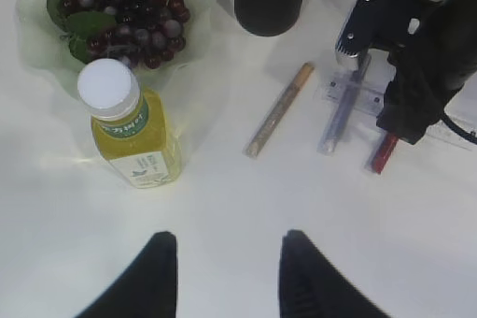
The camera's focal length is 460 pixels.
1. How far should the end effector advance along its axis to be level with the bottle? Use inches.
~9.3 in
2. In a straight line, how far is the pen holder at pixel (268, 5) from the fingertips? Use inches.
~16.2 in
3. Is the pointing axis of your fingers within 2 in of the bottle? (yes/no)
no
